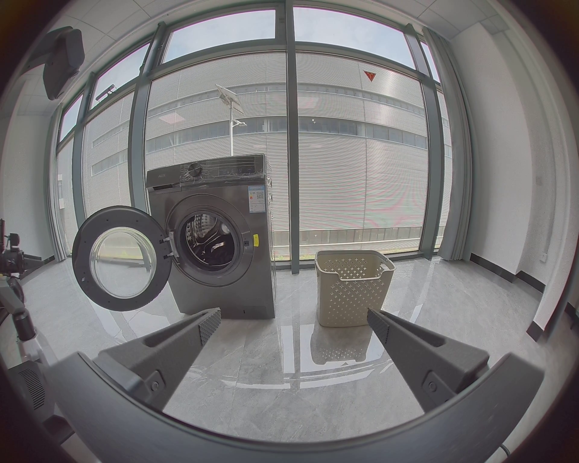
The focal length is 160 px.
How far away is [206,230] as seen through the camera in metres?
0.71

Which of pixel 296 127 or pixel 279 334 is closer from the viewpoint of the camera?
pixel 279 334

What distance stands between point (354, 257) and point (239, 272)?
627mm

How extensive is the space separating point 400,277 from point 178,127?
232.6 cm

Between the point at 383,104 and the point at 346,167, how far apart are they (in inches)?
29.02

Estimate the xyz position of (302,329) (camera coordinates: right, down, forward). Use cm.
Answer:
(6.3, 50.9, 72.9)

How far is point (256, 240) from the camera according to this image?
66.4 centimetres

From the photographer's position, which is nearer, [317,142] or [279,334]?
[279,334]

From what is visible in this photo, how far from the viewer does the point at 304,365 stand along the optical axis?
0.53m

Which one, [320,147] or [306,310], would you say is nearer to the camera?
[306,310]

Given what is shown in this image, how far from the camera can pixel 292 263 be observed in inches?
50.05

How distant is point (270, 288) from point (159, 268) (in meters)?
0.53

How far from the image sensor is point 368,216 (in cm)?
132.2

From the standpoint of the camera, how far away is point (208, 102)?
101.0 centimetres

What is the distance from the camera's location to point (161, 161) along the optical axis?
1118mm

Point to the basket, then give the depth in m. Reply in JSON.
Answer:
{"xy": [353, 286], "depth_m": 0.647}

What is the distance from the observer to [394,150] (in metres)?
1.17

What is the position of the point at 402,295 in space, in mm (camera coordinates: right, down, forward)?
(778, 451, 901)
